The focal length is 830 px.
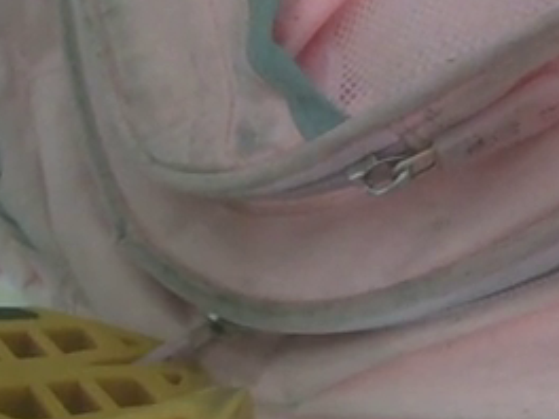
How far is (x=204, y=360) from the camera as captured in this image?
218mm

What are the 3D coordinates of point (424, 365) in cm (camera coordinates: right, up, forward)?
(3.1, -3.4, 18.0)

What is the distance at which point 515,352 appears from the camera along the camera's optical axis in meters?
0.170

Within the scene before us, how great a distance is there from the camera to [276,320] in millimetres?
193

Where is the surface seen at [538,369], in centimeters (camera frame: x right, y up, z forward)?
(5.3, -3.3, 16.7)

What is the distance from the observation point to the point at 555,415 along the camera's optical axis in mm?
167

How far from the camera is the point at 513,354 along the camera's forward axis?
17.0 centimetres

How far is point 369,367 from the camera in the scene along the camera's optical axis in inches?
7.38

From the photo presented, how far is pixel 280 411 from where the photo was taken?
0.679 feet

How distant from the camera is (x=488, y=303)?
0.552 feet

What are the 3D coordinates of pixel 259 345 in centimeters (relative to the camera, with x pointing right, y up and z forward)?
(-0.4, -3.2, 20.7)

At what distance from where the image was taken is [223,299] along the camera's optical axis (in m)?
0.203
